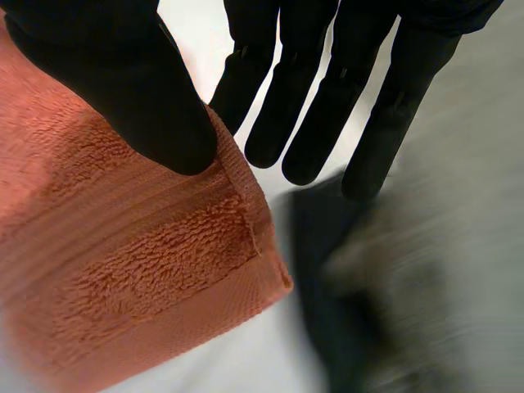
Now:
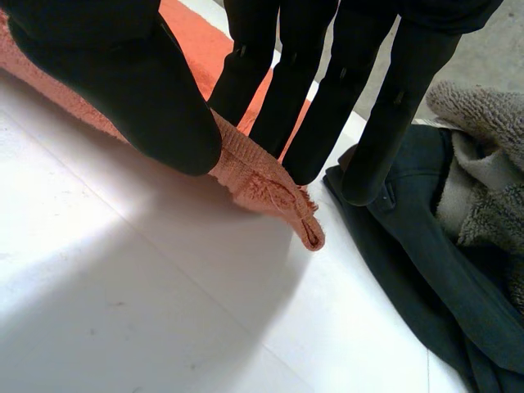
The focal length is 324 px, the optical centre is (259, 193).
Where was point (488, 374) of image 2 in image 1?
out of view
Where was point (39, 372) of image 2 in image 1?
out of view
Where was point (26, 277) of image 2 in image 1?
out of view
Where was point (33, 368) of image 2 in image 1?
out of view
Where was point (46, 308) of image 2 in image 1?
out of view
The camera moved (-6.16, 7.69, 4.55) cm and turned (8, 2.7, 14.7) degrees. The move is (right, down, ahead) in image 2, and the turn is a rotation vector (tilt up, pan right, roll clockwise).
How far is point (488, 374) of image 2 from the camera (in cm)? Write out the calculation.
Match in image 1: out of view, so can't triangulate
Depth ~ 19.5 cm
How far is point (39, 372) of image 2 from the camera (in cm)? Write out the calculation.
Match in image 1: out of view, so can't triangulate
Depth ~ 11.3 cm
